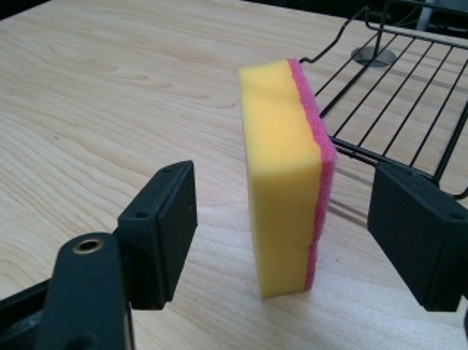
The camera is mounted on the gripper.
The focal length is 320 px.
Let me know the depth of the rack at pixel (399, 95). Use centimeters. 30.8 centimeters
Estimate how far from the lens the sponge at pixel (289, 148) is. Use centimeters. 10.9 centimeters
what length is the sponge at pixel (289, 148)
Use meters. 0.124 meters
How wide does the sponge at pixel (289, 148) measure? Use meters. 0.029 meters
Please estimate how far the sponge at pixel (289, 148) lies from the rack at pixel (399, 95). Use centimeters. 24.5 centimeters
